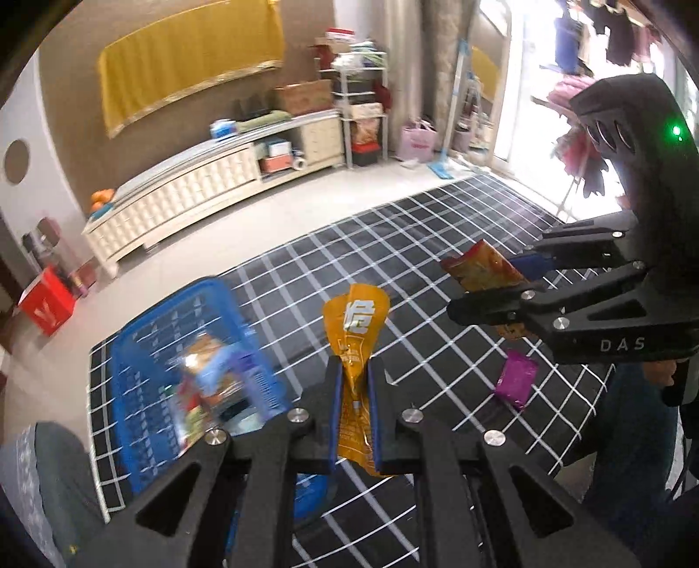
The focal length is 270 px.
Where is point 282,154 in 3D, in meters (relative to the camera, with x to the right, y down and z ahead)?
(-0.435, -0.841, 1.430)

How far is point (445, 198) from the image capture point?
0.596m

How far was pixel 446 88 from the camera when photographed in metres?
1.451

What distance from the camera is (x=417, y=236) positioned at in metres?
0.503

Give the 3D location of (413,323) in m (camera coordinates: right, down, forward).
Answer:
(0.085, 0.045, 0.374)

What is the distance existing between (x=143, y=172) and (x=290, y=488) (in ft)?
6.177

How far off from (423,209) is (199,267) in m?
1.091

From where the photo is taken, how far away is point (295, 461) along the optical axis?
0.064 m

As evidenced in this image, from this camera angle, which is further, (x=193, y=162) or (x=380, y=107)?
(x=380, y=107)

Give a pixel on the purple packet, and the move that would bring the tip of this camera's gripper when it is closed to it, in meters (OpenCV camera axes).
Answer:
[516,380], offset (0.214, 0.081, 0.162)

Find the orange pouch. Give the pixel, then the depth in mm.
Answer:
[356, 345], 118 mm

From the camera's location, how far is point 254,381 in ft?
0.838

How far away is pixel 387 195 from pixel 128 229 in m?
1.539

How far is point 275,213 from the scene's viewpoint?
138.9cm

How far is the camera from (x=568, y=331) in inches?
2.87

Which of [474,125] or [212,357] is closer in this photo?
[212,357]

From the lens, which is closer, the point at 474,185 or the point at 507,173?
the point at 474,185

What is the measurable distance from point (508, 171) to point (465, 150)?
20.39 inches

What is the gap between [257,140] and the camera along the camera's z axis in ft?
4.366

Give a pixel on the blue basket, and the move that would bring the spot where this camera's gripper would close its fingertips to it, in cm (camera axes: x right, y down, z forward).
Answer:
(144,350), offset (-26.0, 3.7, 12.2)
